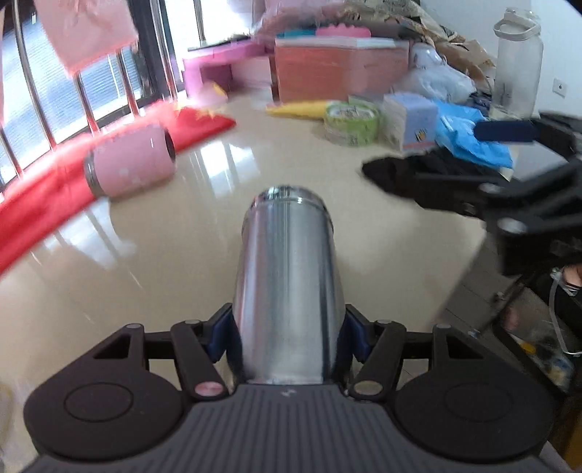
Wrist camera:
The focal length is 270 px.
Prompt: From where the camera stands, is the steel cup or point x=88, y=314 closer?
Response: the steel cup

